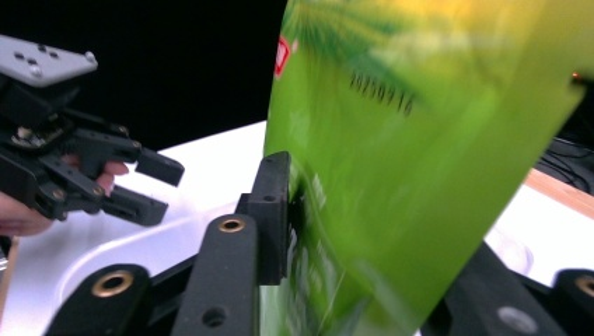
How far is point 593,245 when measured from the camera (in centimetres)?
27.5

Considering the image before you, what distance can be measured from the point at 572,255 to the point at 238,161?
36.5cm

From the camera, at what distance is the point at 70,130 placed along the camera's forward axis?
239 millimetres

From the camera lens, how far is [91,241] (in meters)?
0.313

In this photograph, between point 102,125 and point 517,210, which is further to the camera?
point 517,210

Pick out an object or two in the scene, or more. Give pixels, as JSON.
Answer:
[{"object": "bag", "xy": [406, 161]}]

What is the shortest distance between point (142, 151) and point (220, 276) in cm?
24.2

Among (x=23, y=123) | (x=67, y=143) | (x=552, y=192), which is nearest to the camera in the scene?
(x=23, y=123)

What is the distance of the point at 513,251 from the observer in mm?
169

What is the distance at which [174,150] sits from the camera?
447 millimetres

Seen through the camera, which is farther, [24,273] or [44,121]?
[24,273]

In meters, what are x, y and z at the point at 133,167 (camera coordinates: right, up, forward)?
(-0.222, 0.000, 0.414)

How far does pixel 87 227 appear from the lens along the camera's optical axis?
329mm

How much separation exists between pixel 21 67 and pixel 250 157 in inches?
10.38

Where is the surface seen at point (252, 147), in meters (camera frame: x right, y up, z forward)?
(-0.063, 0.029, 0.441)

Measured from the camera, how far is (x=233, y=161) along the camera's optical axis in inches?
16.37

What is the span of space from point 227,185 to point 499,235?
28.6 cm

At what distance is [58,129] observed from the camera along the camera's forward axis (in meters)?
0.230
